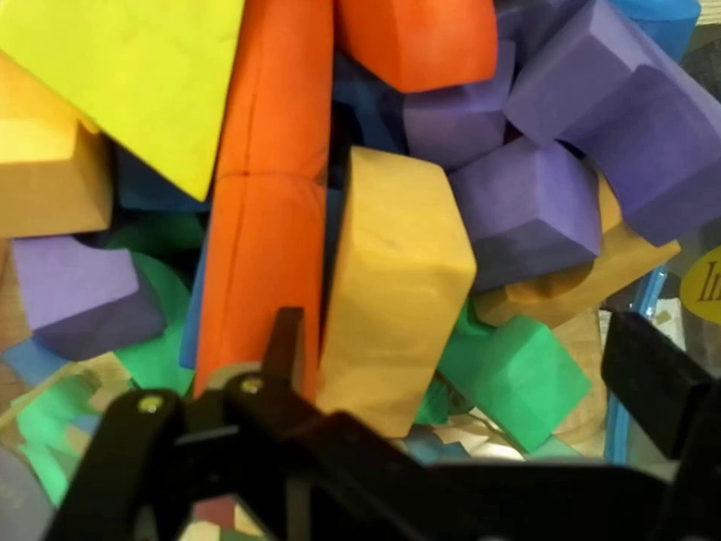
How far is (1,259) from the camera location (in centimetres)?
29.9

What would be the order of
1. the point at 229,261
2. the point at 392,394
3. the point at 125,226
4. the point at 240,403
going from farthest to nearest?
1. the point at 125,226
2. the point at 392,394
3. the point at 229,261
4. the point at 240,403

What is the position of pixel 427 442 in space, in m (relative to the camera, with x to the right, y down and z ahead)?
(0.029, 0.075, 0.238)

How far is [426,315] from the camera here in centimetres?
17.1

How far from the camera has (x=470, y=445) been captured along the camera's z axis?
230 mm

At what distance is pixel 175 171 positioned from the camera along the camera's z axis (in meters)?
0.175

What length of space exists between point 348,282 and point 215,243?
43 mm

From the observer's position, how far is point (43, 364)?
189 millimetres

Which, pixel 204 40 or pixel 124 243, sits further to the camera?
pixel 124 243

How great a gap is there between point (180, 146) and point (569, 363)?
16.0cm

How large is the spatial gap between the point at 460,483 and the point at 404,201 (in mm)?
110

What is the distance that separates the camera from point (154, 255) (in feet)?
0.770

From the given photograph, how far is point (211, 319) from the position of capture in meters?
0.162

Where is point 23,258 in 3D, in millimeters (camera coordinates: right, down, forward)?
(-115, -4, 188)

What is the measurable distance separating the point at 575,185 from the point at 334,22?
105 mm

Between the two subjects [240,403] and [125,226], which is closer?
[240,403]

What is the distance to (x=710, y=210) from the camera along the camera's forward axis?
0.609ft

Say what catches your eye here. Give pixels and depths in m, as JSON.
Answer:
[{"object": "bright yellow block", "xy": [134, 78], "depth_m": 0.163}, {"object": "orange-yellow block", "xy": [400, 285], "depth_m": 0.165}, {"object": "green block", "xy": [520, 376], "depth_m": 0.205}]
